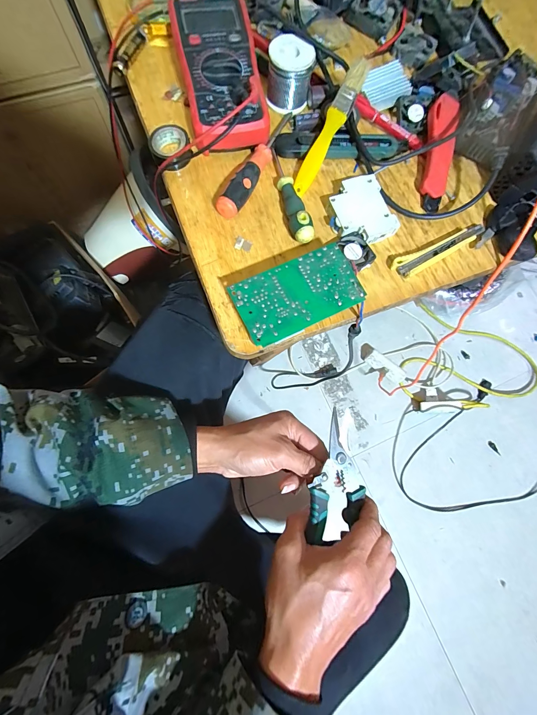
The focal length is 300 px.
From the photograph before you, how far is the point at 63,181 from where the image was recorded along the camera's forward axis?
663 mm

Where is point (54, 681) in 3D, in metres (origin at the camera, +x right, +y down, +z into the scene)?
(-0.146, 0.221, 0.204)

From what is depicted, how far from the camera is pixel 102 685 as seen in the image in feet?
0.710

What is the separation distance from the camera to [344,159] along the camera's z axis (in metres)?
0.367

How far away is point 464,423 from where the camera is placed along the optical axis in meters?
0.844

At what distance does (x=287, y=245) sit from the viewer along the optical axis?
0.339 m

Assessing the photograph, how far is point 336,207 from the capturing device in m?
0.335

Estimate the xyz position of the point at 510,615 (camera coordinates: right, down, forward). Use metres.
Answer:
(0.599, 0.640, 0.738)

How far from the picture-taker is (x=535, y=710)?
691 mm

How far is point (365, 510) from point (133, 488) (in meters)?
0.234

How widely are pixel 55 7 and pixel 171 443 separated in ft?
2.178

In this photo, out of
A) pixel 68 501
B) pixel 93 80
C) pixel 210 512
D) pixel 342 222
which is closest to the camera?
pixel 68 501

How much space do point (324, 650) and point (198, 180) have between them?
1.580ft

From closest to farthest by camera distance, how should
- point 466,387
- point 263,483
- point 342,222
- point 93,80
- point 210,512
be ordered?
point 342,222, point 210,512, point 93,80, point 263,483, point 466,387

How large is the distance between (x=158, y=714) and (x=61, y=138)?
2.836 feet

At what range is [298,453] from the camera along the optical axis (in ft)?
1.034

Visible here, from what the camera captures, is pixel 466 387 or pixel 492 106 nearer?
pixel 492 106

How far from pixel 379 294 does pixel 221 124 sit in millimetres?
250

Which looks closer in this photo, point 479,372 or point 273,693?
point 273,693

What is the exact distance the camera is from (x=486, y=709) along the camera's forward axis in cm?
68.9

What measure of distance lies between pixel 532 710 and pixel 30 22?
5.423 feet

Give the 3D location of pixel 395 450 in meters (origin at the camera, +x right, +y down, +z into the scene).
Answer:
(0.350, 0.258, 0.821)

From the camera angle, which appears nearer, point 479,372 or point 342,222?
point 342,222
